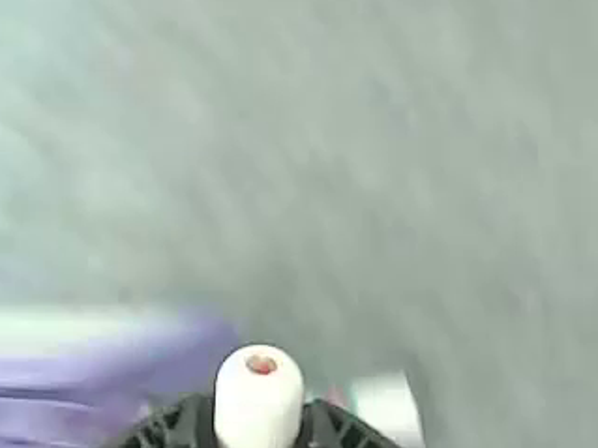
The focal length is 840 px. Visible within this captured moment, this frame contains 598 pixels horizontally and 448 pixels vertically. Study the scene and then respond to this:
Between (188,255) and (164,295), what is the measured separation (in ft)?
0.07

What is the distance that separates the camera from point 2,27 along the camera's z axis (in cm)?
43.1

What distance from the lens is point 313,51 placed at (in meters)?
0.39

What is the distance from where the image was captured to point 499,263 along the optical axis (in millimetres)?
341

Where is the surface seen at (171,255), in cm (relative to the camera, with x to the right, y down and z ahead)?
(-5.6, 1.4, 36.9)

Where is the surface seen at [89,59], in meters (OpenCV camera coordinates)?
(-0.100, -0.078, 0.415)

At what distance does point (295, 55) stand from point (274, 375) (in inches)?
11.34

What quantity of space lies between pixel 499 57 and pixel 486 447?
0.17 metres

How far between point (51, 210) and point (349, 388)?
160 millimetres

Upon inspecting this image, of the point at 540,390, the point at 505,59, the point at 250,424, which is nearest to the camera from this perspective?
the point at 250,424

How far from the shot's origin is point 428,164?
362mm

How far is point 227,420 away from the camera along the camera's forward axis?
12.6 centimetres

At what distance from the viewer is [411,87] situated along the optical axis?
0.38m

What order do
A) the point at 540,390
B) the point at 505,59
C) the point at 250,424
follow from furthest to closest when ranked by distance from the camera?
1. the point at 505,59
2. the point at 540,390
3. the point at 250,424

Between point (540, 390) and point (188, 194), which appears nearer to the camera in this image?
point (540, 390)

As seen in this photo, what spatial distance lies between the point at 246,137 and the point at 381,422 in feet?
0.47

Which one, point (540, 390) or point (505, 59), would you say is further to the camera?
point (505, 59)

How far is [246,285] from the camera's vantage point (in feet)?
1.17

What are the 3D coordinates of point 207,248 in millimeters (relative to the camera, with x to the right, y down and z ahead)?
(-40, 11, 367)

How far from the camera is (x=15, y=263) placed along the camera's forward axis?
38.2cm

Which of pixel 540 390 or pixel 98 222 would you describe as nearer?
pixel 540 390

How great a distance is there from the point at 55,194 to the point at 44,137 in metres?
0.03

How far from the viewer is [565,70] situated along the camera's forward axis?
1.200 feet
